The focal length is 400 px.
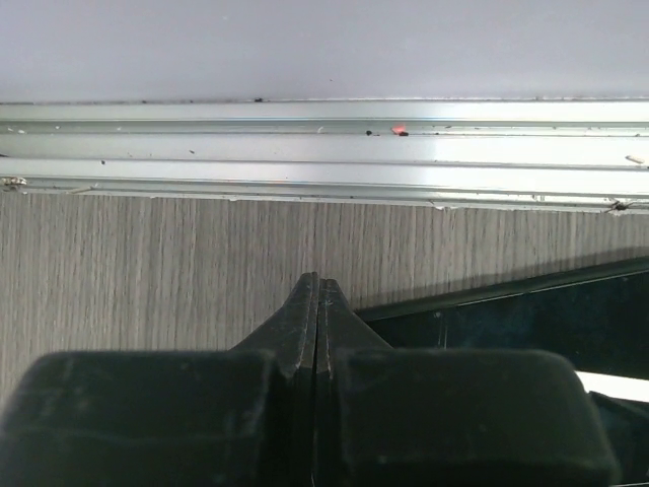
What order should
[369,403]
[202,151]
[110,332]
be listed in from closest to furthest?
[369,403], [110,332], [202,151]

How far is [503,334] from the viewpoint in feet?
0.458

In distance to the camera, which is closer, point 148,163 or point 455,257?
point 455,257

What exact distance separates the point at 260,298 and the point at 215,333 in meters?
0.025

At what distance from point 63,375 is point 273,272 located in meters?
0.132

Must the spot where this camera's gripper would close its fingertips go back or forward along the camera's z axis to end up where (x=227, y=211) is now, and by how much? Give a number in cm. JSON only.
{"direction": "forward", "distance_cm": 2.0}

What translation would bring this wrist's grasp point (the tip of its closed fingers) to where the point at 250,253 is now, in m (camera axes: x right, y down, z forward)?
(-0.029, -0.014, 0.018)

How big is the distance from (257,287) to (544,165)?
0.151 m

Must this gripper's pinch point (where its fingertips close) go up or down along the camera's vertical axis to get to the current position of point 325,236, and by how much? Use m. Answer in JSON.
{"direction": "up", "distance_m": 0.020}

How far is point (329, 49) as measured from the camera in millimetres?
177

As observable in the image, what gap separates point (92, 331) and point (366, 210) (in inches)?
5.32

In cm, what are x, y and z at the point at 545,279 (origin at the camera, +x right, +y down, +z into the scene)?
(8.0, 1.3, 14.4)

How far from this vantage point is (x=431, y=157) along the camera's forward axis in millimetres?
205

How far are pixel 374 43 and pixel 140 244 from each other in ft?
0.445

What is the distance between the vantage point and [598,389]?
0.131m

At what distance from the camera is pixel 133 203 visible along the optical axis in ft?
0.582

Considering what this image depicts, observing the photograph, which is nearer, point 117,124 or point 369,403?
point 369,403

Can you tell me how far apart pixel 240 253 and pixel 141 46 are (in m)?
0.109

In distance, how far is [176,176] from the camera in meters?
0.184

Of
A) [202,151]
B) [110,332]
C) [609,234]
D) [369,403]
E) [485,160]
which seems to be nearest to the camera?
[369,403]

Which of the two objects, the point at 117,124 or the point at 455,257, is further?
the point at 117,124

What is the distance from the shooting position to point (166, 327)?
0.568 ft

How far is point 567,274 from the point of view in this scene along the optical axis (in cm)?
14.3

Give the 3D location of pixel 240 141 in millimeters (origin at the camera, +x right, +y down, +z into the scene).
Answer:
(-47, -56, 221)

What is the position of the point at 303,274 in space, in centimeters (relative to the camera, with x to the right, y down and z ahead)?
(-0.8, 1.2, 15.0)

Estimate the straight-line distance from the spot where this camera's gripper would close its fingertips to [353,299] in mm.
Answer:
17

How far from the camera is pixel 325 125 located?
215 mm
